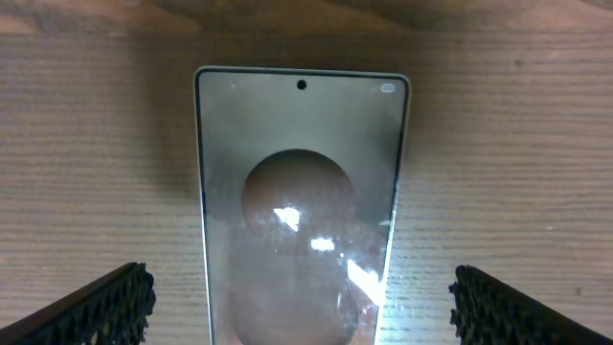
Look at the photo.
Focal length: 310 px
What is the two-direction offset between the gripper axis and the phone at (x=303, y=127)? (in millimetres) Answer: Shift 1 millimetre to the left and 36 millimetres up.
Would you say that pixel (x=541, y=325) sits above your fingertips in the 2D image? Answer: No.
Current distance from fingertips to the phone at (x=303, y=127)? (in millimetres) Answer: Distance is 56 millimetres.
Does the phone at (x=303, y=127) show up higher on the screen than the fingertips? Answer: Yes.
